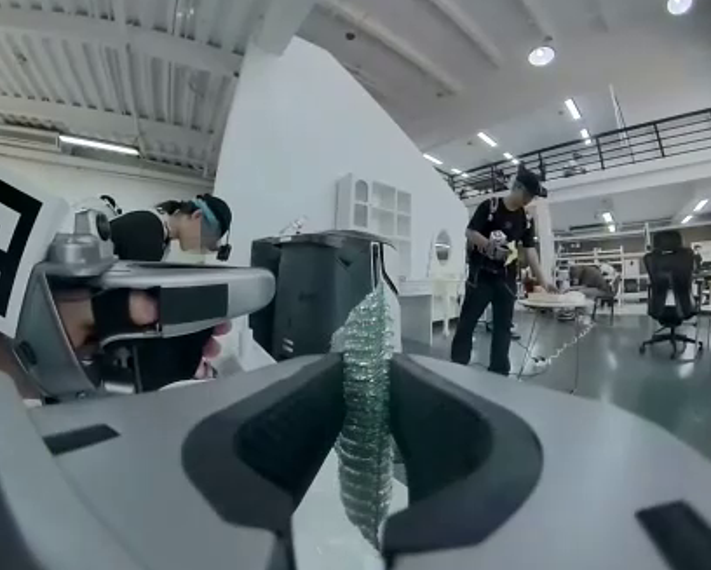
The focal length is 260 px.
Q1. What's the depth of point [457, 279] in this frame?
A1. 3395 mm.

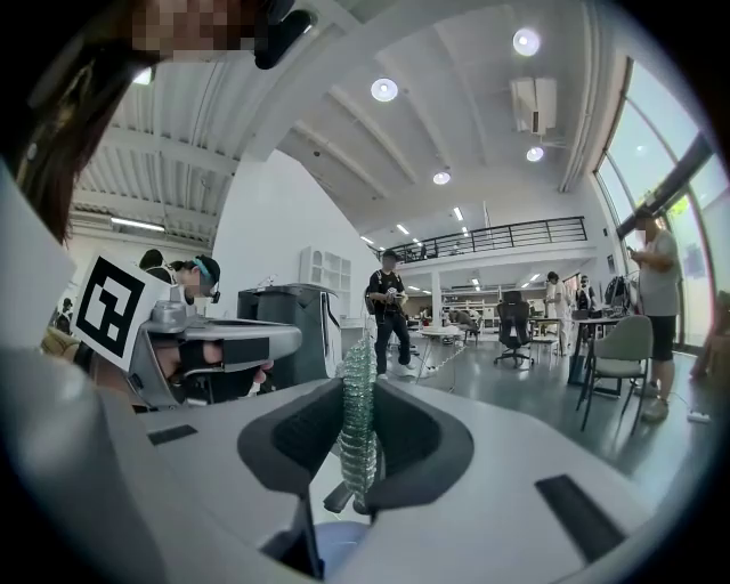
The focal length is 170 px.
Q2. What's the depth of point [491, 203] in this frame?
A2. 4337 mm.

